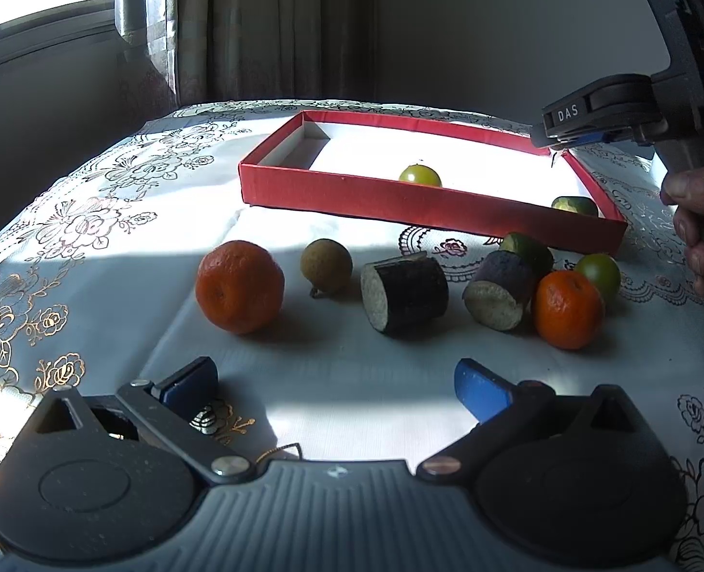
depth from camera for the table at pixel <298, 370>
15.7cm
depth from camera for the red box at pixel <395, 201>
24.7cm
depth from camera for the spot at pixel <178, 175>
31.6cm
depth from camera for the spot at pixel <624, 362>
16.3cm
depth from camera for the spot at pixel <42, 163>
50.8cm
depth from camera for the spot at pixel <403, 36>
107.0cm
